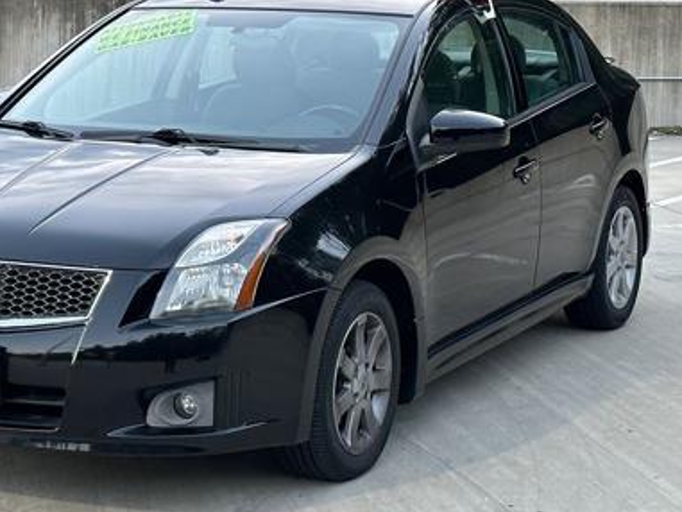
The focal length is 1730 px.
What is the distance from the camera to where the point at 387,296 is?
5.97 metres

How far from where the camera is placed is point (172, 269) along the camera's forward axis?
5.17 m

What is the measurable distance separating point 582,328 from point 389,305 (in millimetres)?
2463

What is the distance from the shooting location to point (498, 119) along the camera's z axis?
6356 mm

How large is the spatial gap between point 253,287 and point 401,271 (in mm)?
852

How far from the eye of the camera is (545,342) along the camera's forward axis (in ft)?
25.9

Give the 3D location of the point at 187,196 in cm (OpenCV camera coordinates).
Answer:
(-49, -19, 549)

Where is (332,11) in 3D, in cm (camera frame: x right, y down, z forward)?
(-3, -95, 674)

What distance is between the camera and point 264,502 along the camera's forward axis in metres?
5.52

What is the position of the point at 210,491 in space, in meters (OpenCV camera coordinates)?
(-0.42, 0.76, 5.60)

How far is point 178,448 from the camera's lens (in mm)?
5208

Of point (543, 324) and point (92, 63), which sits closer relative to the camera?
point (92, 63)

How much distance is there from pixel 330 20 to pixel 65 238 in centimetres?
188

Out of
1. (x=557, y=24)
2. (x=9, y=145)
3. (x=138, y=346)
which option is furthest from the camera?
(x=557, y=24)

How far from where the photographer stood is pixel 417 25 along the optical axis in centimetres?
654

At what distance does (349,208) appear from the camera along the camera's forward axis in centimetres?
567

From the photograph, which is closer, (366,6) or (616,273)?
(366,6)

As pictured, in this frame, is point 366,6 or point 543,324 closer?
point 366,6

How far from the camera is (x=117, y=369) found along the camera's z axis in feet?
16.6

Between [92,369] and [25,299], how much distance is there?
1.00ft

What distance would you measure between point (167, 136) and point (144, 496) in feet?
4.44

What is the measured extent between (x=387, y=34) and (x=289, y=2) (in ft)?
1.73

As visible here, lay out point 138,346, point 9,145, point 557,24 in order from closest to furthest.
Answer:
point 138,346
point 9,145
point 557,24
